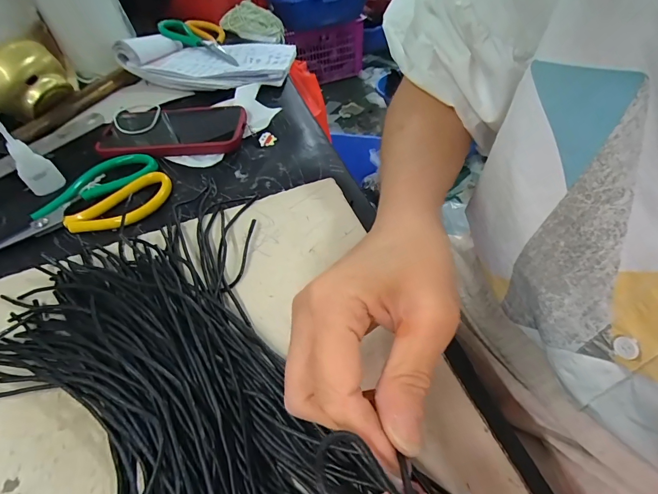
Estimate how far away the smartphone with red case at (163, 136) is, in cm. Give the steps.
Endpoints: (101, 136), (245, 129)
True size ≈ 17.1 cm
Size in pixels = √((245 - 101)² + (136 - 129)²) = 144 px
Focal length ≈ 370 px
Depth = focal length · true size / size in pixels = 370 · 17.1 / 144 = 43.9 cm
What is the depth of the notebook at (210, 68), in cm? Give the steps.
Endpoints: (113, 51), (293, 63)
True size ≈ 25.6 cm
Size in pixels = √((293 - 113)² + (63 - 51)²) = 180 px
Depth = focal length · true size / size in pixels = 370 · 25.6 / 180 = 52.6 cm
